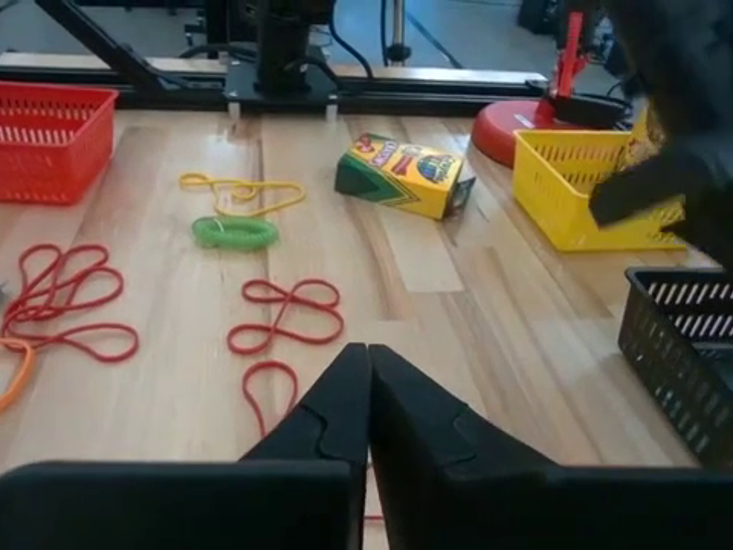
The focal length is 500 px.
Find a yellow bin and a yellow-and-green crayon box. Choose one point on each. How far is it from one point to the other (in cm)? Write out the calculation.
Yellow bin: pixel (567, 152), depth: about 43.8 cm
Yellow-and-green crayon box: pixel (408, 176), depth: about 40.9 cm
Difference in the image plane: about 15.0 cm
Depth difference = 43.8 - 40.9 = 2.9 cm
Straight-line distance = sqrt(difference in the image plane^2 + depth difference^2) = sqrt(15.0^2 + 2.9^2) = 15.3 cm
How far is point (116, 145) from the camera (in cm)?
47.2
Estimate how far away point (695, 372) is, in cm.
23.8
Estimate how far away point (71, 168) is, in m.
0.36
